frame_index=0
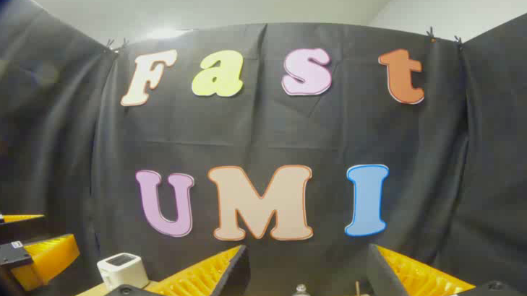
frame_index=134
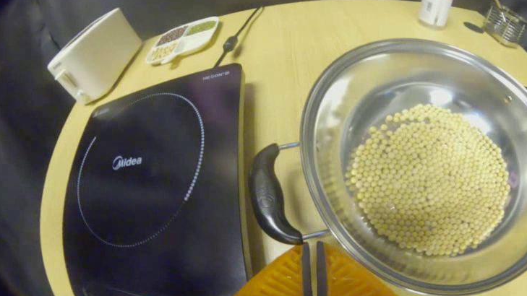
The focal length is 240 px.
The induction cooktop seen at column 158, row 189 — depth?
About 19.3 cm.

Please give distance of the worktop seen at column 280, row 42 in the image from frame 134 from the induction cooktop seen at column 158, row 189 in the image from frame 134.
About 32.6 cm.

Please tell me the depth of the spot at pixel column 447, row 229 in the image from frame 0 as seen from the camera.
About 70.4 cm.

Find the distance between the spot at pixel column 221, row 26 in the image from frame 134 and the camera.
About 44.9 cm.

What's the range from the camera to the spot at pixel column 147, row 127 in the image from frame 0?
About 85.8 cm.

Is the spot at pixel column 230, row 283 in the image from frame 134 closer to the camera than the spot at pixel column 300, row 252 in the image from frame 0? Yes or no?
Yes.

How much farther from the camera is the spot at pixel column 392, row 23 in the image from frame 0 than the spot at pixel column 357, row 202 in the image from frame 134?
133.3 cm.

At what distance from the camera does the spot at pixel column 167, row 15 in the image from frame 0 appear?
About 188.5 cm.

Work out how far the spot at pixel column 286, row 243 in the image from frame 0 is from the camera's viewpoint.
About 80.1 cm.

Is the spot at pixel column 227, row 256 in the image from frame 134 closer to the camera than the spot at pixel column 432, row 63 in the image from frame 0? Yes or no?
Yes.

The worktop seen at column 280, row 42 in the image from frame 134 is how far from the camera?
About 36.6 cm.

